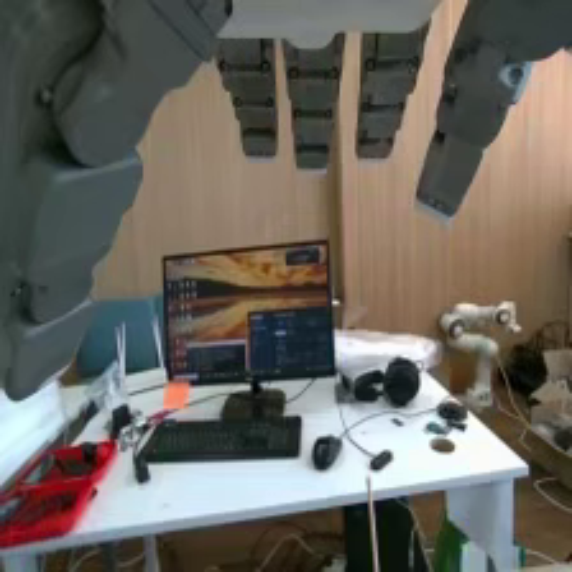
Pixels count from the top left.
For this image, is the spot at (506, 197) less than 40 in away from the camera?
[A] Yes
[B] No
[B]
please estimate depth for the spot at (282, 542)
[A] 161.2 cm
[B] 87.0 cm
[A]
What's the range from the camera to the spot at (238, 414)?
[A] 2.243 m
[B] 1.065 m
[B]
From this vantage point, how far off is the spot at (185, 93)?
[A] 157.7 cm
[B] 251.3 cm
[B]
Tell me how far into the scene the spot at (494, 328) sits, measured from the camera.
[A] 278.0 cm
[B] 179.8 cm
[A]
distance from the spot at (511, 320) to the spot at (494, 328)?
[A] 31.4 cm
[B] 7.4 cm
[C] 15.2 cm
[A]
